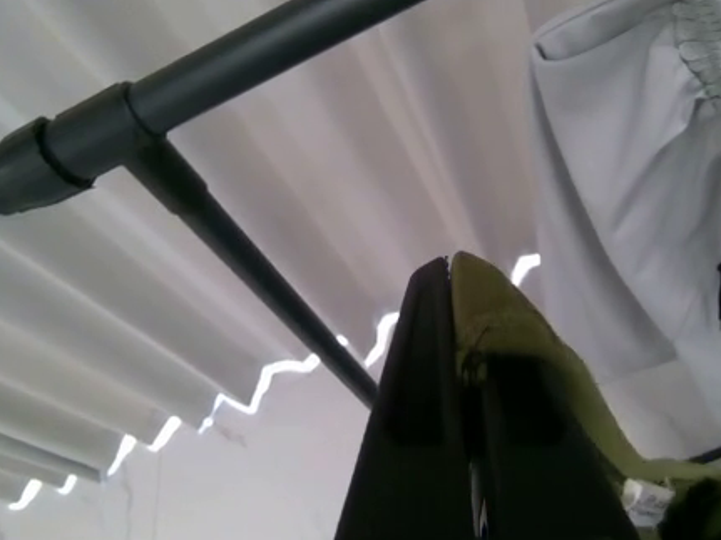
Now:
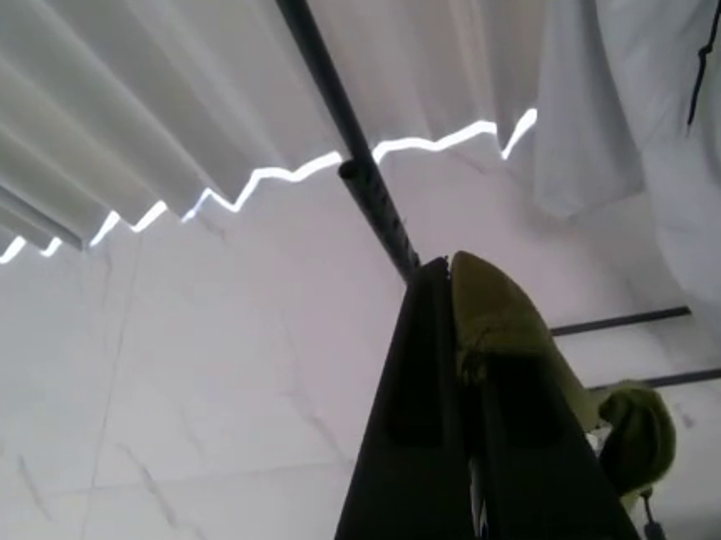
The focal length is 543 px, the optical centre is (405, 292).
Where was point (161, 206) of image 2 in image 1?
[175, 421]
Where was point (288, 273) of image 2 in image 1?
[316, 470]
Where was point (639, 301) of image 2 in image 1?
[689, 435]
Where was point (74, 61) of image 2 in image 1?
[76, 311]
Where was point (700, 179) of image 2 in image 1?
out of view
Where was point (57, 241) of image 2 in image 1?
[73, 478]
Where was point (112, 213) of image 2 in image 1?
[127, 437]
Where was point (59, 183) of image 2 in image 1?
[70, 421]
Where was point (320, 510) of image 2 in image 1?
out of view
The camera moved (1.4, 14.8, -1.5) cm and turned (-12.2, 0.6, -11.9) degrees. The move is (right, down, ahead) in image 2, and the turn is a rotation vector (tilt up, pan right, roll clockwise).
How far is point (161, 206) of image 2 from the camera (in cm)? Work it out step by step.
In image 1: (175, 421)
Lens distortion: small
Corrected for the turn = (175, 421) rotated by (12.2, -0.6, 11.9) degrees = (163, 255)
Parallax in y = 255 - 206 = 49 px
Pixels from centre = 255 - 292 = -37 px
Depth = (focal length * move down - pixels from centre * move ahead) / parallax = (543 * 14.8 - (-37) * (-1.5)) / 49 = (8036.4 - 55.5) / 49 = 7980.9 / 49 = 162.9 cm
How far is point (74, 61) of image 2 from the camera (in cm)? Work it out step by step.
In image 1: (76, 311)
Lens distortion: too large to triangulate
Depth ≈ 115.5 cm
